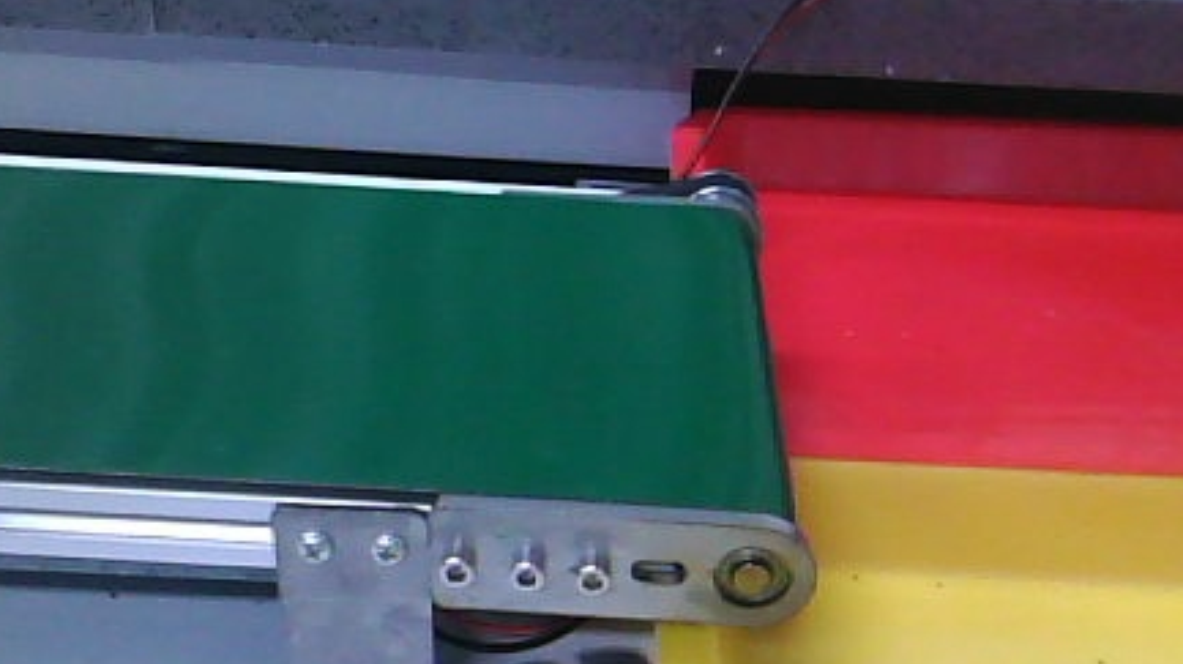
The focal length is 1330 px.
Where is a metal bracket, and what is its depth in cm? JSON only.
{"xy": [351, 564], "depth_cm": 29.1}
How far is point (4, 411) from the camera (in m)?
0.310
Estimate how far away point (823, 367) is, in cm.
45.6
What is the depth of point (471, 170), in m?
0.585
